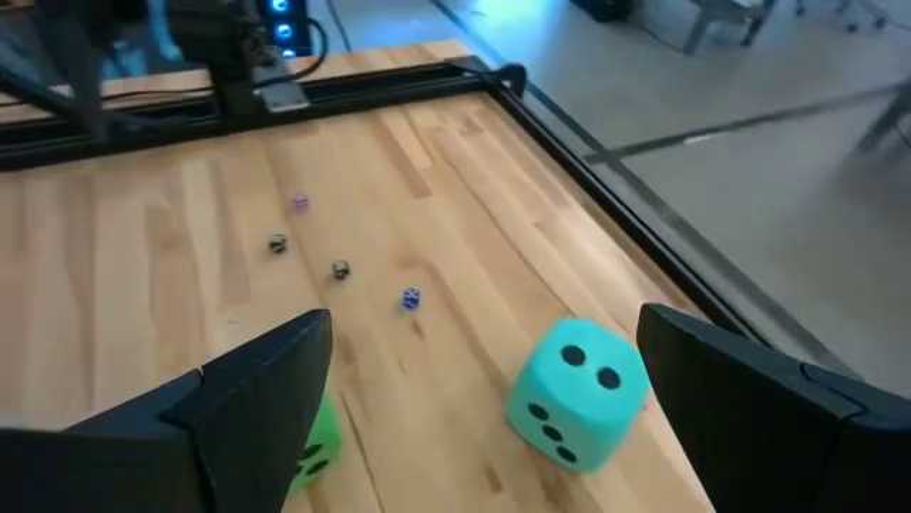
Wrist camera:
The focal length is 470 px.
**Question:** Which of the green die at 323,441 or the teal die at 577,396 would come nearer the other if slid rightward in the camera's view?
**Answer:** the green die

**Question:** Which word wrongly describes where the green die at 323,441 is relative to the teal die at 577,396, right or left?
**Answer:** right

